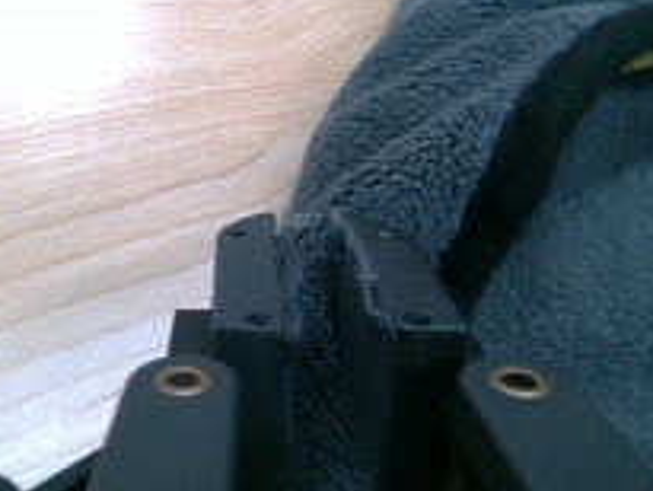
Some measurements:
the surface at 78,103 camera depth ... 15.3cm
the surface at 183,234 observed depth ... 14.0cm
the surface at 199,381 distance from viewpoint ... 7.1cm
the surface at 530,125 distance to camera ... 11.6cm
depth to the surface at 632,333 ... 14.9cm
est. distance the surface at 632,333 to the surface at 78,103 ... 12.9cm
the surface at 511,202 depth estimate ... 11.5cm
